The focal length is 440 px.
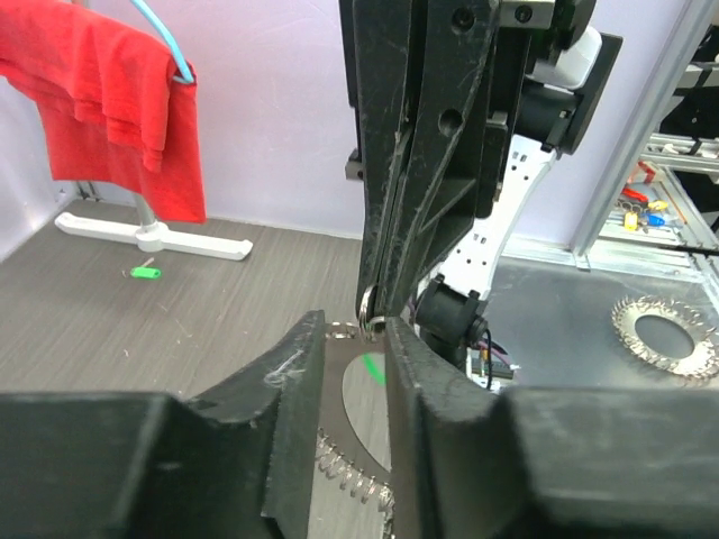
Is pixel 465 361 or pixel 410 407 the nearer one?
pixel 410 407

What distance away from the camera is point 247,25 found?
2.179 ft

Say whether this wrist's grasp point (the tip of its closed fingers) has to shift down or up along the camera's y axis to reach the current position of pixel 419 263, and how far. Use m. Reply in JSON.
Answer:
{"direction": "up", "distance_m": 0.020}

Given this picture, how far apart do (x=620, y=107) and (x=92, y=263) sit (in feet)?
2.93

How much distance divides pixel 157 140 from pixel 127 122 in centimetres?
4.5

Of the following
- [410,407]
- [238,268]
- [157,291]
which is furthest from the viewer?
[238,268]

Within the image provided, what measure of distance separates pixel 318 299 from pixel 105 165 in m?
0.39

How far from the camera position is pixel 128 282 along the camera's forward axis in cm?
72.4

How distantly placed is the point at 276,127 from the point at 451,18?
670mm

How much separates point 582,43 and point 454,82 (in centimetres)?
33.0

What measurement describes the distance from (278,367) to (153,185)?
0.61m

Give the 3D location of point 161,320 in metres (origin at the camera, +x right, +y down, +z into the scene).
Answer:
(-0.303, 0.075, 0.670)

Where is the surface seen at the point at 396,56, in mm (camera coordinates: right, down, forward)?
(13, -77, 156)

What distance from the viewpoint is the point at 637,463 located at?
0.03m

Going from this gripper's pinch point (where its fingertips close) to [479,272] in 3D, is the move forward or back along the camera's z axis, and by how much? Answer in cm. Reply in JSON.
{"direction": "forward", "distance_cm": 37.4}

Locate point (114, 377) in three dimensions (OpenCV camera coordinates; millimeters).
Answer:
(-334, 145, 593)

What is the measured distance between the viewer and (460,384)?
86 millimetres

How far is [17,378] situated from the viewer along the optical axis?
1.917 feet

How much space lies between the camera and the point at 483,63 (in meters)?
0.15

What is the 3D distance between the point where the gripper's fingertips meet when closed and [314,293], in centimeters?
58.3

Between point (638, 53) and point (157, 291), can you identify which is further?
point (157, 291)

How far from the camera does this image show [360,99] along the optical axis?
0.17 metres

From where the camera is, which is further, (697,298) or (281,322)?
(697,298)

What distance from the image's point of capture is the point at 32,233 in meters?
0.80

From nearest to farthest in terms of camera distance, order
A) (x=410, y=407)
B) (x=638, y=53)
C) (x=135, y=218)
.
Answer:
1. (x=410, y=407)
2. (x=638, y=53)
3. (x=135, y=218)

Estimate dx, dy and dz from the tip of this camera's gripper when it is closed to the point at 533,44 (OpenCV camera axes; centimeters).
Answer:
(7.2, -10.8, 2.6)

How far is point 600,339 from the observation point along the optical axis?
2.234 ft
